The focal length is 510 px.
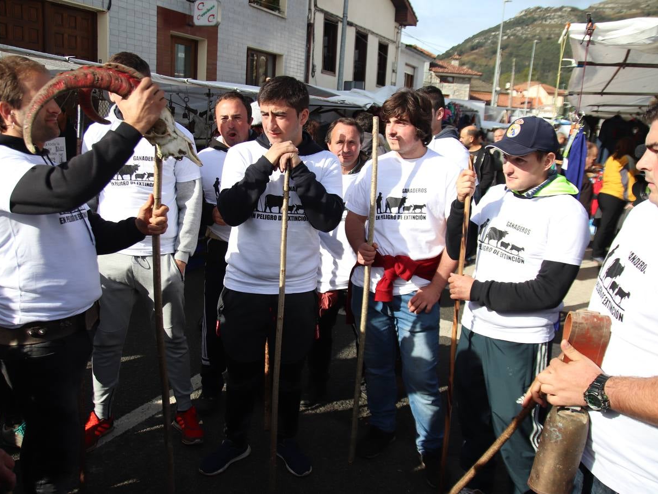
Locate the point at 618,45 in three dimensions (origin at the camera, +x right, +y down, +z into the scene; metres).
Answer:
(3.48, -2.42, 6.30)

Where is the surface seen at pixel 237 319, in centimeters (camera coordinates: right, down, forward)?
(-51, 40, 283)

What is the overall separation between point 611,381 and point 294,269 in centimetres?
166

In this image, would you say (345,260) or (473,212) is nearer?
(473,212)

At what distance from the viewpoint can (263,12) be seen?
1416 centimetres

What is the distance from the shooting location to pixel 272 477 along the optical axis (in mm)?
2768

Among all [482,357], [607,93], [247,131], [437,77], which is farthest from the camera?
[437,77]

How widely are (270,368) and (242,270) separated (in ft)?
2.19

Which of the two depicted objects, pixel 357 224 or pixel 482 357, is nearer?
pixel 482 357

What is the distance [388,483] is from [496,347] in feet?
3.59

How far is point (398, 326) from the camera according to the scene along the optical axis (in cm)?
309

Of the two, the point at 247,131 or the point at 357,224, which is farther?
the point at 247,131

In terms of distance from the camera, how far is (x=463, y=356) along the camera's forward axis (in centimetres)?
277

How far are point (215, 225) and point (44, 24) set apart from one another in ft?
25.6

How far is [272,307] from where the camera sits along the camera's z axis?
9.39 ft

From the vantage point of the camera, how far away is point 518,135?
251 centimetres

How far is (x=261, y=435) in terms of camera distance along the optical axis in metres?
3.39

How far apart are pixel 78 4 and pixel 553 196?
994 centimetres

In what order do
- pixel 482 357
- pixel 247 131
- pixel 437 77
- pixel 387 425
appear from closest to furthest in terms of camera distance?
pixel 482 357, pixel 387 425, pixel 247 131, pixel 437 77

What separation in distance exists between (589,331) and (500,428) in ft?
3.44

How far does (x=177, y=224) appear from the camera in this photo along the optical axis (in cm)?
336

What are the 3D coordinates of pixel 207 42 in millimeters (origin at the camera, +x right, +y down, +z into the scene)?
(-2985, -5016, 12546)

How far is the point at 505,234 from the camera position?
2.53m
